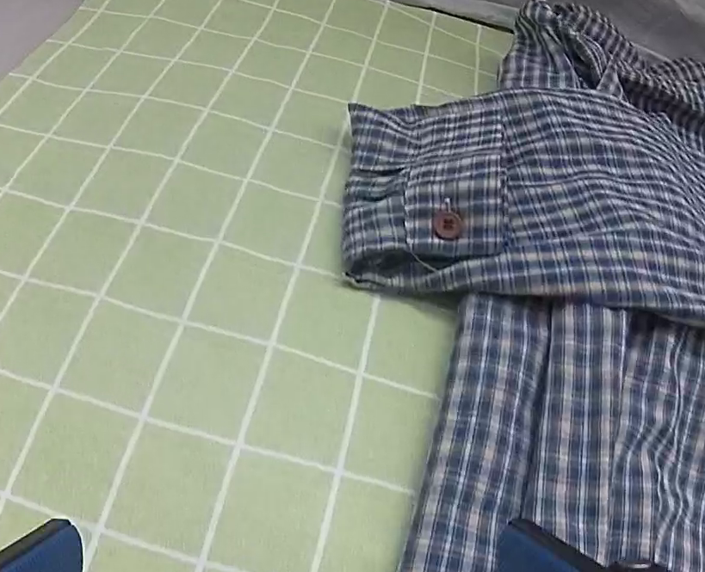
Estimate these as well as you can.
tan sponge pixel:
not in frame
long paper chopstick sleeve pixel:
long paper chopstick sleeve not visible
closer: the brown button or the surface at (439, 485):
surface at (439, 485)
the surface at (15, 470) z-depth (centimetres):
20.0
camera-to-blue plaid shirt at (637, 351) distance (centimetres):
26.6
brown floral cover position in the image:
not in frame
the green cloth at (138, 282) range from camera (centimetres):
26.3
